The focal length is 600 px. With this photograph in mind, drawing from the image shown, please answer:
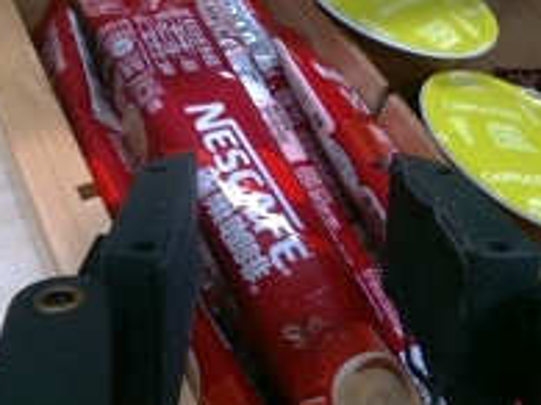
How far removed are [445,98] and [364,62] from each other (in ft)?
0.068

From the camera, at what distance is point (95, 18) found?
137 millimetres

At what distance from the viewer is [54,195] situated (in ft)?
0.357

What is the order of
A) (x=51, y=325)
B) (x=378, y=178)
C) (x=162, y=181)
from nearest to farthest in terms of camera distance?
(x=51, y=325), (x=162, y=181), (x=378, y=178)

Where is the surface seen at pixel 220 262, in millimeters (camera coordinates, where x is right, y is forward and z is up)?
(-9, 108, -11)

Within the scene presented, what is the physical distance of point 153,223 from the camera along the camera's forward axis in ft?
0.249

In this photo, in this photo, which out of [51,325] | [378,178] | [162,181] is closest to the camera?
[51,325]

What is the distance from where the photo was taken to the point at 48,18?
0.147m

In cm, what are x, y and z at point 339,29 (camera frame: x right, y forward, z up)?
(1.7, 14.5, 4.2)

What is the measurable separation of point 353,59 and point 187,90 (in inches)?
1.67

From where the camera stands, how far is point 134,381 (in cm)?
7.6

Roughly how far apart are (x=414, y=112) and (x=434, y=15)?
29 mm

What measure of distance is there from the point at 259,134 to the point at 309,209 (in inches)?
0.76

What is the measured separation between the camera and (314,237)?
107mm

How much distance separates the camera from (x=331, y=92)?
5.07 inches

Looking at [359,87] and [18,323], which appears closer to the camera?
[18,323]

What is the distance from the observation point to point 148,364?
7.5 centimetres

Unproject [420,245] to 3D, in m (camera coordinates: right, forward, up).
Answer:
(0.020, 0.084, -0.006)

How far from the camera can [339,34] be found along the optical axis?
0.470 ft

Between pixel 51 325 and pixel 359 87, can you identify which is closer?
pixel 51 325

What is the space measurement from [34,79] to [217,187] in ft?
0.155

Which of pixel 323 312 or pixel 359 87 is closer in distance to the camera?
pixel 323 312

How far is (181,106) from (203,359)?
4.8 centimetres
